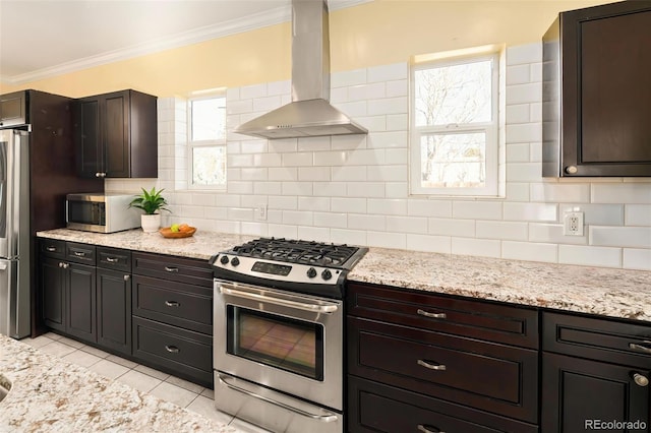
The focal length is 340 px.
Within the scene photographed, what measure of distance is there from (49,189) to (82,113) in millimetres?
802

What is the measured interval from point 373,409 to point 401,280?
2.28 feet

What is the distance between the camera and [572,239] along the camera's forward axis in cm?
196

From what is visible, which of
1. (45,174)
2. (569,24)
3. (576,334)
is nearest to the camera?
(576,334)

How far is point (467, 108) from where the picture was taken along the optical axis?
7.55 ft

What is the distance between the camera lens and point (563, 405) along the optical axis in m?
1.39

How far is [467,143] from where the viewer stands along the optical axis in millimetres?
2312

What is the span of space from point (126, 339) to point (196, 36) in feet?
8.64

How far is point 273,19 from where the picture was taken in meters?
2.70

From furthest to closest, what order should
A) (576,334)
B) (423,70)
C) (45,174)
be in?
1. (45,174)
2. (423,70)
3. (576,334)

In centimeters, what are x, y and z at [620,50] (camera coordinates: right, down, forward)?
(136, -77, 155)

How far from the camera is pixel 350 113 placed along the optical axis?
247 cm

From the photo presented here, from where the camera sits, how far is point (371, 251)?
2330mm

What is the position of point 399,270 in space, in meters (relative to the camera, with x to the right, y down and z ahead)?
(0.39, 0.29, 1.80)

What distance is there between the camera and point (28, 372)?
0.79m

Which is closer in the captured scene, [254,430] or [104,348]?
[254,430]

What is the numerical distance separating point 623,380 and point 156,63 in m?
4.04

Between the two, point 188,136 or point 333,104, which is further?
point 188,136

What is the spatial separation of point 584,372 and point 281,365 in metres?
1.44

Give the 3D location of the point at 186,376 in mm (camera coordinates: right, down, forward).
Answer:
(-983, 1134, 2381)

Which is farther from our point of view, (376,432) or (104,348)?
(104,348)

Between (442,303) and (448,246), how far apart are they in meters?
0.76

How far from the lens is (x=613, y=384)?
4.30 ft
